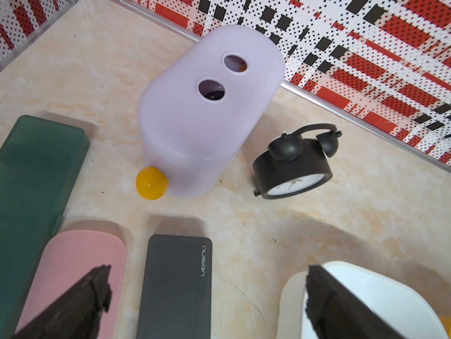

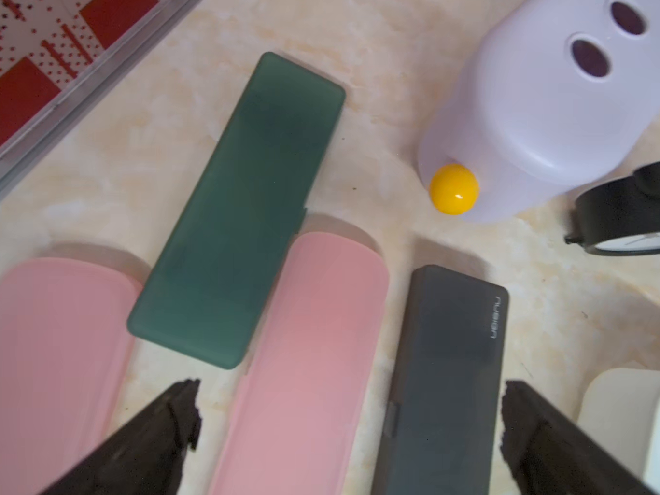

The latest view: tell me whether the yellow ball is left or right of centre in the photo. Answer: right
